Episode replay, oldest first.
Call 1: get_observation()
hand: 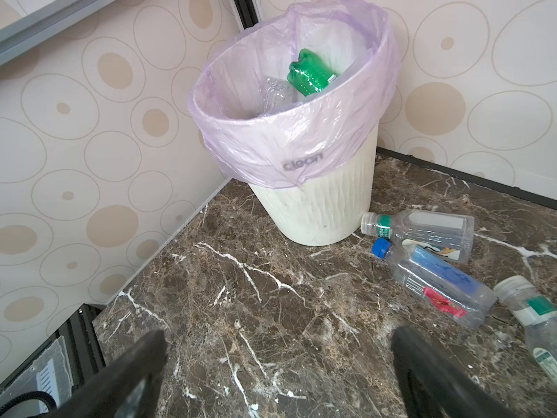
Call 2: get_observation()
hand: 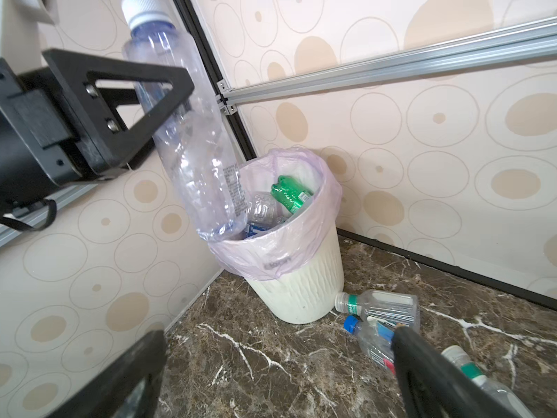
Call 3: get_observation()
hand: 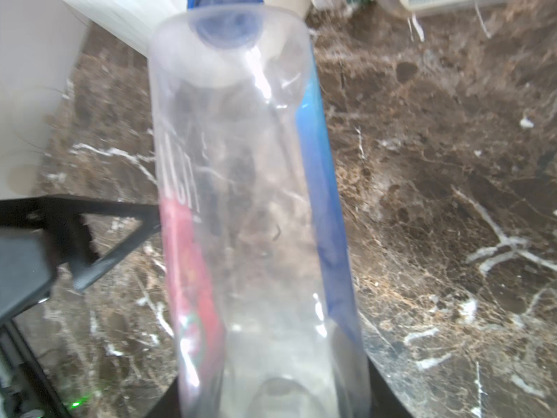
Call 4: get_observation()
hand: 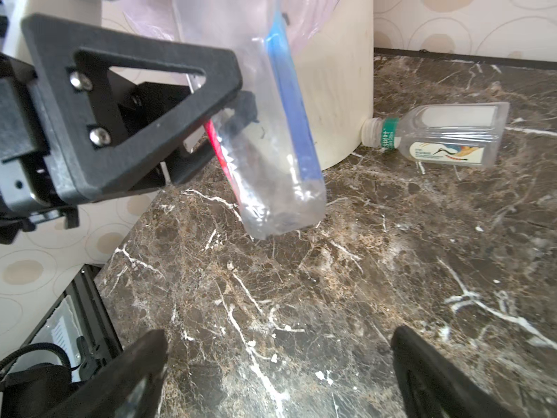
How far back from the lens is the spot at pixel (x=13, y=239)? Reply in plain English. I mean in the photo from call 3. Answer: Its depth is about 71 mm.
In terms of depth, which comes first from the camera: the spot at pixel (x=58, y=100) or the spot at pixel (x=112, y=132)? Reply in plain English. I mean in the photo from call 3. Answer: the spot at pixel (x=112, y=132)
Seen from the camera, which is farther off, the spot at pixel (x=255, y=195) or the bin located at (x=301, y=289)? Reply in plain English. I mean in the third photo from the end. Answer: The spot at pixel (x=255, y=195) sits farther back.
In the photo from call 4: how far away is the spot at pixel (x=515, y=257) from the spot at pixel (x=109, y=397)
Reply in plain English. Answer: Best guess: 359 mm.
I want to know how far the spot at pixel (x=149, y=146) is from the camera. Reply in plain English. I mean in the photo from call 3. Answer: About 291 mm from the camera.
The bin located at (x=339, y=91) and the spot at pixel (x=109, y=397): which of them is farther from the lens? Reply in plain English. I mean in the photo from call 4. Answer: I'd go with the bin located at (x=339, y=91).
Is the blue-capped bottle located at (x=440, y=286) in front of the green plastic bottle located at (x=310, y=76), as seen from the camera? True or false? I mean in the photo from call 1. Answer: True
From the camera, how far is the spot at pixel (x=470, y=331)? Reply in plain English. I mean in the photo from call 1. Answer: Approximately 329 mm.
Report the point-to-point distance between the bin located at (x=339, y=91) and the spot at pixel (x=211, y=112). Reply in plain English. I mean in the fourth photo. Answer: My estimate is 224 mm.
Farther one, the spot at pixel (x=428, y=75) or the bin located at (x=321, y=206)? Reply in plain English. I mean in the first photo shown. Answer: The spot at pixel (x=428, y=75) lies farther out.
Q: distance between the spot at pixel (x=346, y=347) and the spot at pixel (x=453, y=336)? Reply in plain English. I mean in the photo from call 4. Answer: About 114 mm.
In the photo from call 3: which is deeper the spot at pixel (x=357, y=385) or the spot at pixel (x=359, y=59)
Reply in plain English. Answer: That's the spot at pixel (x=359, y=59).
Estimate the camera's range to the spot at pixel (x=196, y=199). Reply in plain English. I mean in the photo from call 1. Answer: Around 689 mm.
